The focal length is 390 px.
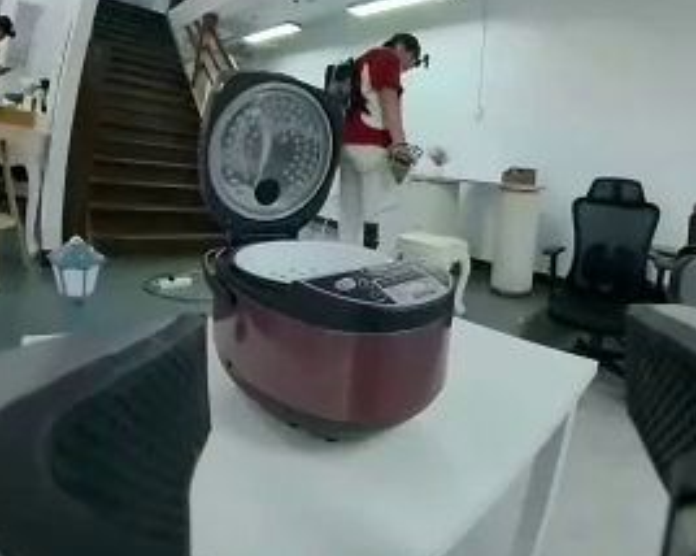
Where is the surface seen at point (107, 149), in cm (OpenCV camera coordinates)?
(-198.4, -89.1, 294.2)

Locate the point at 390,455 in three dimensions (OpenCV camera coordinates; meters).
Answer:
(0.046, 0.219, 0.498)

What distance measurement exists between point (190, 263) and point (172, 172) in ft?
3.248

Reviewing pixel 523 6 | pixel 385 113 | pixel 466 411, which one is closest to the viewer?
pixel 466 411

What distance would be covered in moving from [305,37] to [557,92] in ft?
10.754

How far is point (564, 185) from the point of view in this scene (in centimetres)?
250.5

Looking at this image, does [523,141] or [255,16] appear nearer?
[523,141]

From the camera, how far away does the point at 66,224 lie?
2180mm

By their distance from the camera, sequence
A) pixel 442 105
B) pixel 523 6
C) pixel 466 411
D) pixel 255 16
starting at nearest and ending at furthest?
pixel 466 411 < pixel 523 6 < pixel 442 105 < pixel 255 16

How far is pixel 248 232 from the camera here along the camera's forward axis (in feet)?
2.209

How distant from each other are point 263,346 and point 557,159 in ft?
8.971

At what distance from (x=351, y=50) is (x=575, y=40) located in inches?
94.88

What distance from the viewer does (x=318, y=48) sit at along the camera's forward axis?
13.425 ft

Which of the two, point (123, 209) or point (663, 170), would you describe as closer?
point (663, 170)

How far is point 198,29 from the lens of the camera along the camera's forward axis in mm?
4016

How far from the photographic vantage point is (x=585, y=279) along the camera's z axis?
214.9 centimetres

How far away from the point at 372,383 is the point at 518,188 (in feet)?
7.837

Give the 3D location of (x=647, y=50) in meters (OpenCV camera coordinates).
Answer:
(2.032, -1.402, 1.840)

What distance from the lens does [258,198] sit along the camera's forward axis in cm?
67.4

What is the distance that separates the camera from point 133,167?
2.974 metres

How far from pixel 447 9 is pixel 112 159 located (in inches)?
123.71

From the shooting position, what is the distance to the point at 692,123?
70.13 inches
